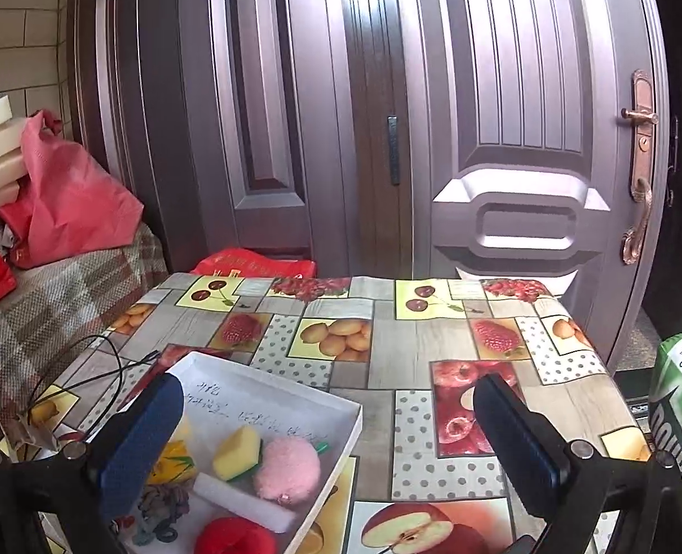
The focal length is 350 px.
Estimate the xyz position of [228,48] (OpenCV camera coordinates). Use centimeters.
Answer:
(-29.5, -61.4, 74.9)

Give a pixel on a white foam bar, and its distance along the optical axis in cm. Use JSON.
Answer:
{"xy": [245, 504], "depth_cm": 24.0}

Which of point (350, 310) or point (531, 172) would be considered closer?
point (350, 310)

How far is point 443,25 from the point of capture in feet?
2.119

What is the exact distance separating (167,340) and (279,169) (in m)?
0.544

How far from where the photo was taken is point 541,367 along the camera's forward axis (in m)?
0.431

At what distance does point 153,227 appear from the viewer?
0.818m

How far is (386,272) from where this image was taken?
0.806 meters

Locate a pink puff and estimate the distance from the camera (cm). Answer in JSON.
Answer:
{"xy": [288, 468], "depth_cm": 28.2}

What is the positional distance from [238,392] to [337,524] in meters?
0.222

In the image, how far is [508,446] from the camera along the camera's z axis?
0.082m

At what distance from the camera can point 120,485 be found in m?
0.060

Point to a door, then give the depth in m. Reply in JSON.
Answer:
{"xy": [501, 118], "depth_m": 0.716}

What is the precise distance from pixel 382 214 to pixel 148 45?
29.35 inches

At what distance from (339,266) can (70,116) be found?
906 millimetres

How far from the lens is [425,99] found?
28.91 inches

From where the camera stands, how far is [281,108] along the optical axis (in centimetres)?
80.6

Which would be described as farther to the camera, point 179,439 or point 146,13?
point 146,13

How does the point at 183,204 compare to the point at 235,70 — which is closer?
the point at 235,70

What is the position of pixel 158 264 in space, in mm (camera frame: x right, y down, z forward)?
(-462, -31, 798)
